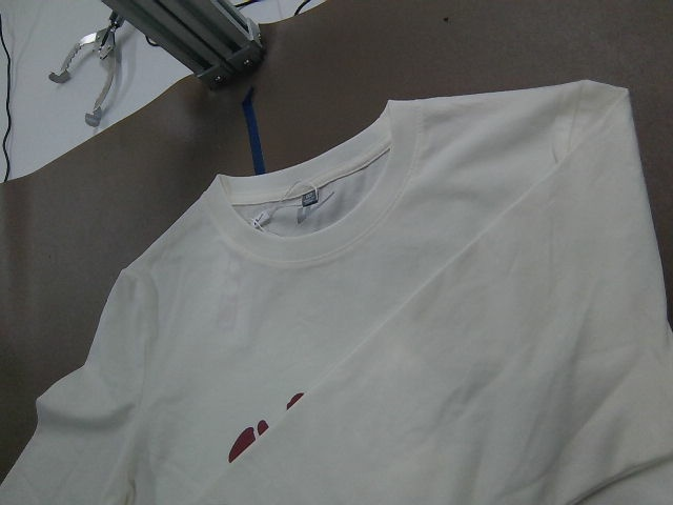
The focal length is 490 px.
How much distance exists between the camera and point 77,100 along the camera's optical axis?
0.746m

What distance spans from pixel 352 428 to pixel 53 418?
0.320 meters

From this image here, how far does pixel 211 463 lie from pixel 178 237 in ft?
0.651

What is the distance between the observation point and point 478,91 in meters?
0.354

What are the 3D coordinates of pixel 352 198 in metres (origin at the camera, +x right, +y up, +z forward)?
(0.012, 0.041, 0.379)

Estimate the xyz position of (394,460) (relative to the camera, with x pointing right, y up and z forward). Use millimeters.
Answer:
(38, -138, 322)

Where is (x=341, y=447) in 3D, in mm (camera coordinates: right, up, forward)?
(2, -138, 340)

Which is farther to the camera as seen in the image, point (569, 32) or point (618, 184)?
point (569, 32)

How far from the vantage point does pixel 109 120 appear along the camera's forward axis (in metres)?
0.697

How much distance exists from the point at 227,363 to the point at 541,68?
0.323m

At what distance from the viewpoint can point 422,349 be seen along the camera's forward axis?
33.0cm

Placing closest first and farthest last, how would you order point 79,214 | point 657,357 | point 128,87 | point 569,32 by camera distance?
point 657,357, point 569,32, point 79,214, point 128,87

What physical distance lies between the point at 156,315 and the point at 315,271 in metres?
0.166

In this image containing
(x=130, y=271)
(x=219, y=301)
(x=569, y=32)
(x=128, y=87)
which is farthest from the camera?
(x=128, y=87)

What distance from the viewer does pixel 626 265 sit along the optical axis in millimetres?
287

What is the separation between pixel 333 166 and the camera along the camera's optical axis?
1.288 feet

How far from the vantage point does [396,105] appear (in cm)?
37.7

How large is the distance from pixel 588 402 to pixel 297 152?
28.1 cm

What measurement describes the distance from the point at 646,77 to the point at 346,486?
0.331 meters

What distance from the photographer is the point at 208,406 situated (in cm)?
39.6

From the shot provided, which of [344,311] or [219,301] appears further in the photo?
[219,301]

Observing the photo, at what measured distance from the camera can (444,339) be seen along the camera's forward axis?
0.325 meters

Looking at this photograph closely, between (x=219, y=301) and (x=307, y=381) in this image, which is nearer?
(x=307, y=381)
